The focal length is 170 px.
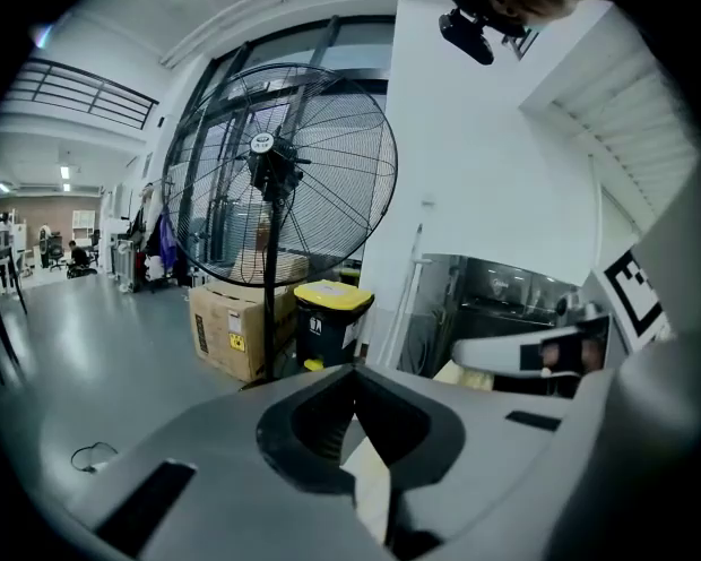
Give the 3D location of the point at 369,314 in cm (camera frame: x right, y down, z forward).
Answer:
(13.1, 24.3, 118.2)

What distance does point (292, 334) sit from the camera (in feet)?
4.134

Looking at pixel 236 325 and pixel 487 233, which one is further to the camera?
pixel 487 233

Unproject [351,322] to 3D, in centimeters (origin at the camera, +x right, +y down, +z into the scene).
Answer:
(0.3, 23.5, 92.7)

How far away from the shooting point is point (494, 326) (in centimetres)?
36.6

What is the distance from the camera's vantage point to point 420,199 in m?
1.024

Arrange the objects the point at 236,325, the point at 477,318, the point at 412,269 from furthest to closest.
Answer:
1. the point at 236,325
2. the point at 412,269
3. the point at 477,318

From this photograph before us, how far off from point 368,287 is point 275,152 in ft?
3.079

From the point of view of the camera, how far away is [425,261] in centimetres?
55.2

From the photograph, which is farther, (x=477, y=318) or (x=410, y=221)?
(x=410, y=221)

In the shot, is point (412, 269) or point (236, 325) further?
point (236, 325)

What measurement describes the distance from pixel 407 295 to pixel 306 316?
585 millimetres

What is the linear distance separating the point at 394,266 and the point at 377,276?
0.133m

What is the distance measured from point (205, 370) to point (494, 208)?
7.105 feet

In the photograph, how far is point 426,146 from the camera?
948 mm

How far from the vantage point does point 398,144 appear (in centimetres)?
98.0

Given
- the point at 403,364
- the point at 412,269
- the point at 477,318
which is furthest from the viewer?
the point at 403,364

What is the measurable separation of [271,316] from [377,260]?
2.494ft

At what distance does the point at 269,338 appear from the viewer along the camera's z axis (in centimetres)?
60.8

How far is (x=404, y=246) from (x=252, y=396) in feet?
3.727

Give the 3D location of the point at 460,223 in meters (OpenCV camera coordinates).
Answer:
(0.741, -0.383, 0.997)

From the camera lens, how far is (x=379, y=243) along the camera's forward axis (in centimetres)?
111.3

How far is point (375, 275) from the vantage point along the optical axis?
1.145 m
